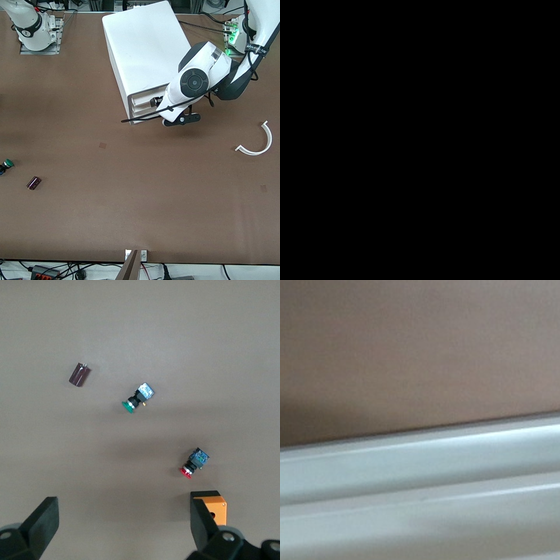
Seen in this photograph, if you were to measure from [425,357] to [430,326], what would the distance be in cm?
1.9

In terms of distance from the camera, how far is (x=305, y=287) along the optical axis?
27.6 centimetres

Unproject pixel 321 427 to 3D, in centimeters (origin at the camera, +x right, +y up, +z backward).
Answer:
(-6.2, -0.5, -31.3)

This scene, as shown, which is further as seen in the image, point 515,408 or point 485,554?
point 515,408

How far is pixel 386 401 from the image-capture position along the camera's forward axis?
309 millimetres

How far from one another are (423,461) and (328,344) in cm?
9.0

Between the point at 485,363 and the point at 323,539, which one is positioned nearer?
the point at 323,539

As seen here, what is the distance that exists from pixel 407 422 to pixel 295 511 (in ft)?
0.324

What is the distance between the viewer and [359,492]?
0.307 m

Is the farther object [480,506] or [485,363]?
[485,363]

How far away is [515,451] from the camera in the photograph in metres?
0.303

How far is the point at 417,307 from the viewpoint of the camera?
0.286 metres

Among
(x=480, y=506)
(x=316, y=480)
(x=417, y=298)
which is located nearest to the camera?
(x=480, y=506)

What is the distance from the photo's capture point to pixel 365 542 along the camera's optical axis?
24.5 centimetres

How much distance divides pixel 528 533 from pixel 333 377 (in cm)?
14.3

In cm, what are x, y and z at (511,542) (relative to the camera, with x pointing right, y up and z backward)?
(4.4, -6.0, -24.3)

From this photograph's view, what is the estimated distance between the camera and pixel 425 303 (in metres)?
0.285

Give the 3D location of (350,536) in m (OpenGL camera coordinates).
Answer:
(-0.035, -0.058, -0.246)

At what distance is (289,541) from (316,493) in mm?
63

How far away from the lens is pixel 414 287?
0.922 ft

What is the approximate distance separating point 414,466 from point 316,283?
0.396 feet

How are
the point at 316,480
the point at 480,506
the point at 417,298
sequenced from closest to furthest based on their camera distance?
the point at 480,506 < the point at 417,298 < the point at 316,480

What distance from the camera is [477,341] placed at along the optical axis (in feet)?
0.974
